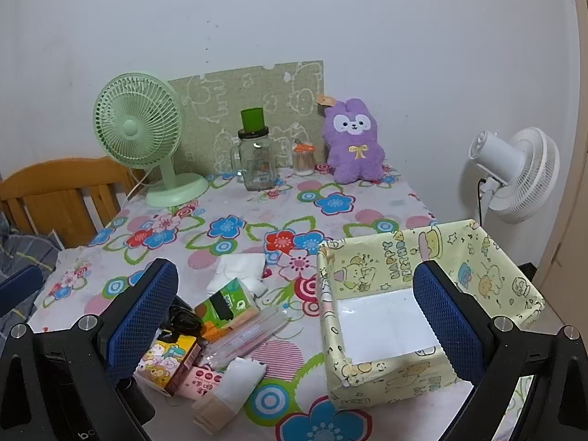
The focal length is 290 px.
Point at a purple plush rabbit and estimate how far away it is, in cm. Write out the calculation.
Position in the image: (349, 130)
Edge pixels: (328, 145), (376, 137)
Size in the image = sqrt((376 - 328)^2 + (145 - 137)^2) = 49 px
Real size ≈ 11.9 cm
Distance from the camera = focal length * real size / size in the image = 290 * 11.9 / 49 = 70.4 cm
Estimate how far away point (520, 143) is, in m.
0.622
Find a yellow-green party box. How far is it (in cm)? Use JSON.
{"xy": [383, 351], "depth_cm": 25.0}
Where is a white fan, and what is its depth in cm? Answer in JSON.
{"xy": [521, 170], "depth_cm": 58.6}
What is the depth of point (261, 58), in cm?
68.1
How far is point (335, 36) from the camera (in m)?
0.660
